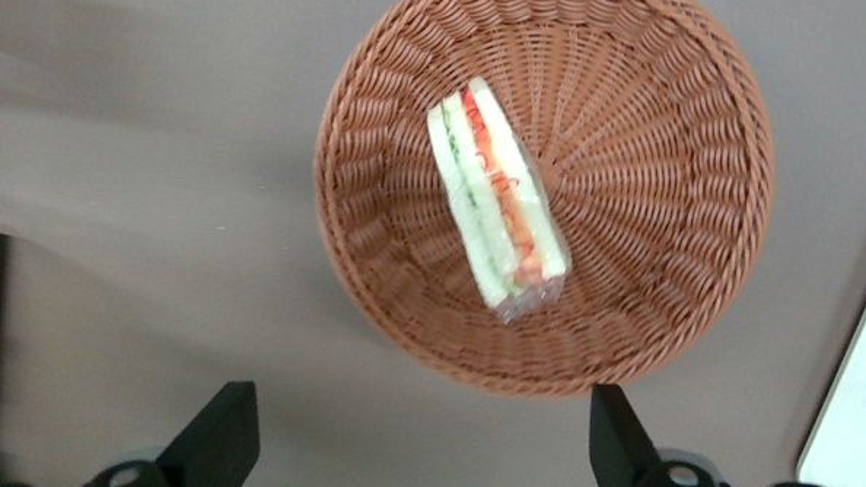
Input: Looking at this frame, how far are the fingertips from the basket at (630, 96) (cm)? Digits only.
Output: 28.5
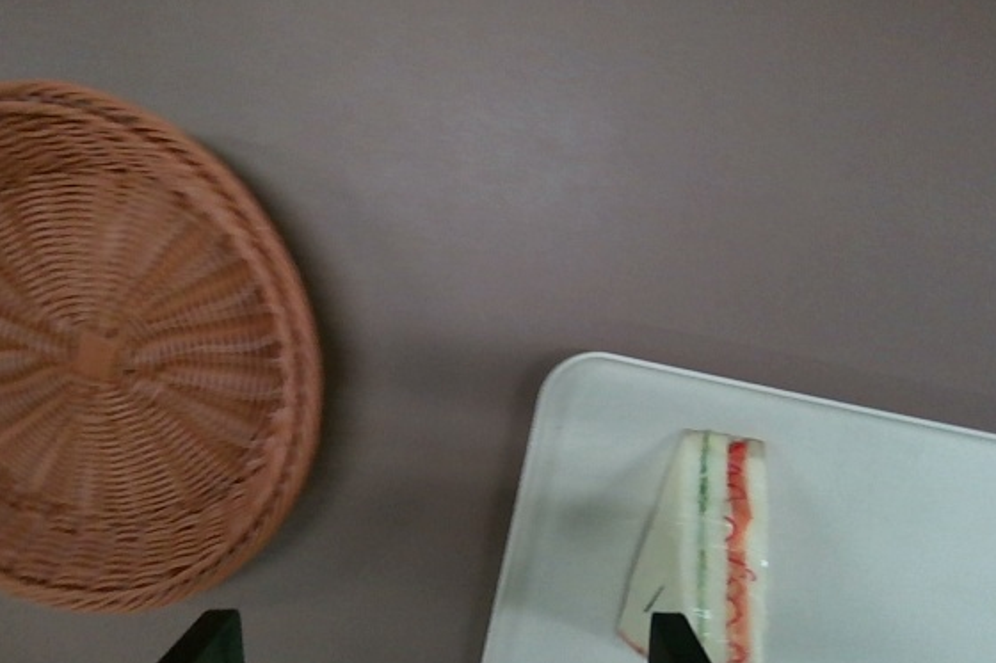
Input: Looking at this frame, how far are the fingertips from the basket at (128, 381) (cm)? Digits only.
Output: 33.6
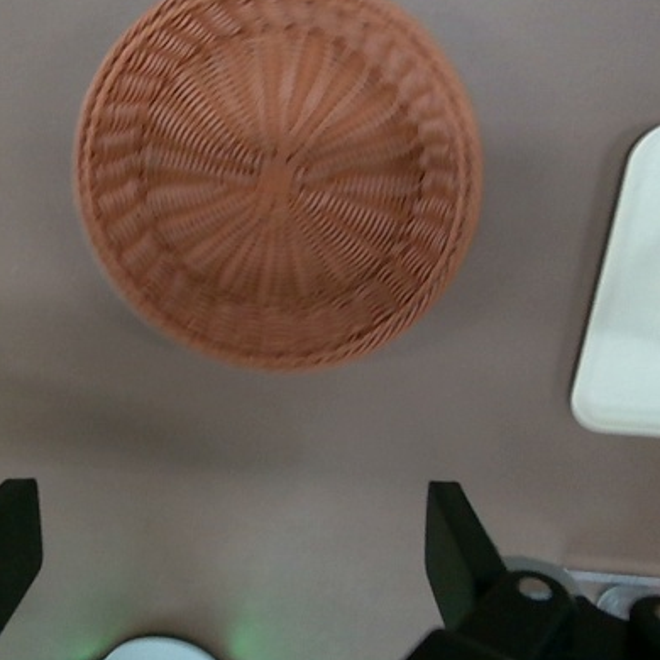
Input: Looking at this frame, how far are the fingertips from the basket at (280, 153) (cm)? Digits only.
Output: 37.2
